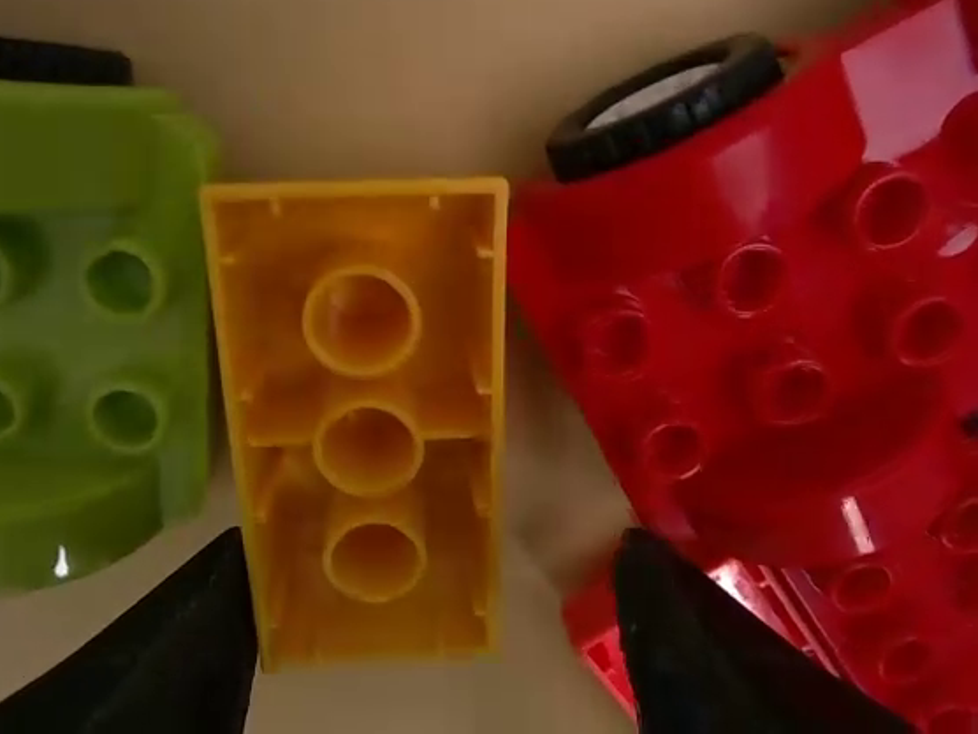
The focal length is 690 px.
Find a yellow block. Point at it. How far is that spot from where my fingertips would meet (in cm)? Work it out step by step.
Where the fingertips would meet: pixel (437, 567), depth ≈ 9.5 cm
Yellow block: pixel (370, 506), depth ≈ 8.9 cm
Forward = object depth − fingertip depth = 8.9 − 9.5 = -0.6 cm
Right of the fingertips ≈ -0.9 cm
Down from the fingertips ≈ -1.0 cm
Distance = √(forward² + right² + down²) = √((-0.6)² + (-0.9)² + (-1.0)²) = 1.5 cm
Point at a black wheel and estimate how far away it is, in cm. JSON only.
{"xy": [665, 110], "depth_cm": 7.3}
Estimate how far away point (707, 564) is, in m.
0.094
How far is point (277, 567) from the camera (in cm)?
9.2
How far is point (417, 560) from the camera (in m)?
0.089
